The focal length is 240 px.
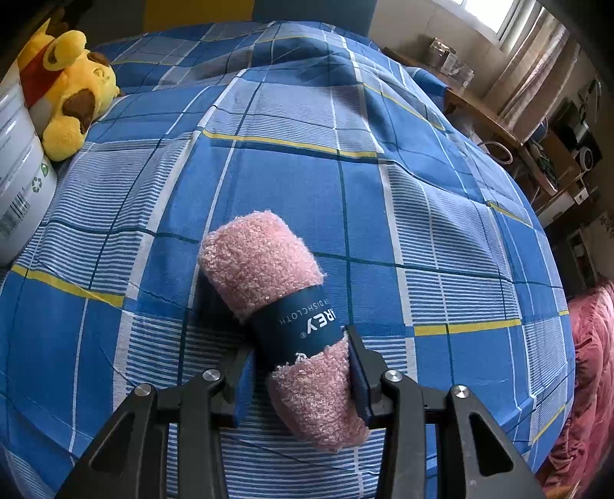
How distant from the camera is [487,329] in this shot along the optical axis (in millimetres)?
152

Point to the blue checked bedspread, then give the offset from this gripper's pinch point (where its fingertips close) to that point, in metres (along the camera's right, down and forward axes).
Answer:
(383,192), offset (0.069, -0.101, 0.057)

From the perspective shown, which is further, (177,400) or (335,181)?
(335,181)

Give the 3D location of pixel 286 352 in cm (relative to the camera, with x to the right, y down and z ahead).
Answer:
(-0.6, 3.4, 9.2)

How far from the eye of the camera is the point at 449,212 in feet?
0.630

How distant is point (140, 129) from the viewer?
17.2 cm

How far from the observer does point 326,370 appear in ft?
0.296

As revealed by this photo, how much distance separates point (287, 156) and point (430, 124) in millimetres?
272

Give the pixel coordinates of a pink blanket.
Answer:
[591,346]

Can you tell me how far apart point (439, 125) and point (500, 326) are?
326 mm

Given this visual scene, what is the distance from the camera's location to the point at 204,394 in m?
0.066

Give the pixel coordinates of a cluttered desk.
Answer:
(499, 126)

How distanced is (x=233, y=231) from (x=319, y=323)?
0.057 meters

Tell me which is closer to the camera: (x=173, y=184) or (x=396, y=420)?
(x=396, y=420)

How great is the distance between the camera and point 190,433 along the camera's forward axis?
0.159 ft

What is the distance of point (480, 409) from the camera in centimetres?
5.1

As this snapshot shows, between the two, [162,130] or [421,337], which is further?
[162,130]

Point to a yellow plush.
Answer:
(72, 96)

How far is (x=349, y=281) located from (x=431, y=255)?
0.083 meters

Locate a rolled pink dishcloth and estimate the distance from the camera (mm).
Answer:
[261, 269], 100 mm

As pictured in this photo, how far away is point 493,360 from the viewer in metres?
0.140

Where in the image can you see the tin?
(19, 184)

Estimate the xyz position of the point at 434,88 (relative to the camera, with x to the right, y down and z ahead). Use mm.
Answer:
(386, -524, 452)
